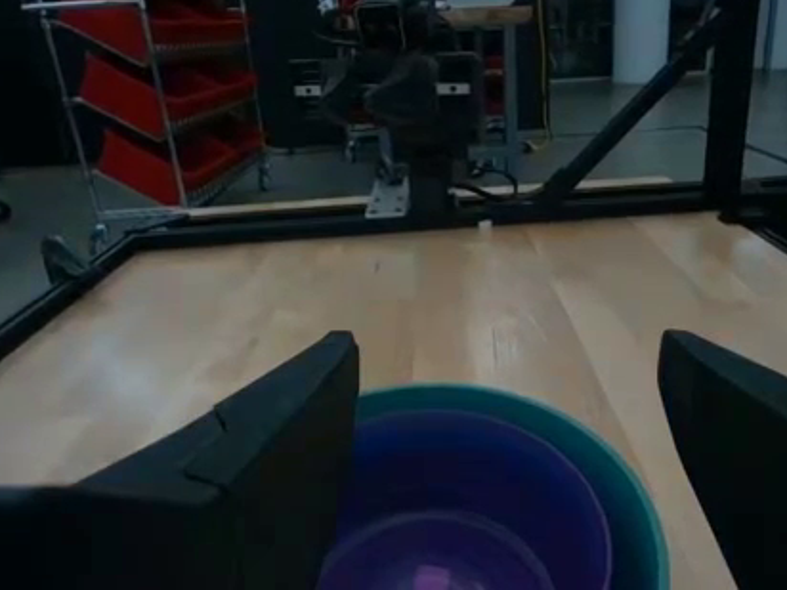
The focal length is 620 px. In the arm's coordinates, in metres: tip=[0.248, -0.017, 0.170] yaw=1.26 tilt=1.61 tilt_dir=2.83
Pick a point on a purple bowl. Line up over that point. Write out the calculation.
Purple bowl: pixel (455, 512)
Going straight down, the gripper lands: below the picture
Gap right in the picture ≈ -0.019 m
Gap up in the picture ≈ 0.102 m
Picture right, in the arm's axes = (cos(yaw), sin(yaw)) = (cos(1.26), sin(1.26)) = (0.306, 0.952)
Picture up, in the arm's axes = (-sin(yaw), cos(yaw)) = (-0.952, 0.306)
Move = gap right × picture right + gap up × picture up = -0.019 × (0.306, 0.952) + 0.102 × (-0.952, 0.306) = (-0.103, 0.013) m
Goal = tip + move = (0.248, -0.017) + (-0.103, 0.013) = (0.145, -0.004) m
Distance to move = √((-0.103)² + 0.013²) = 0.104 m
Already lined up (within 0.02 m)? 0.104 ≥ 0.02, so no
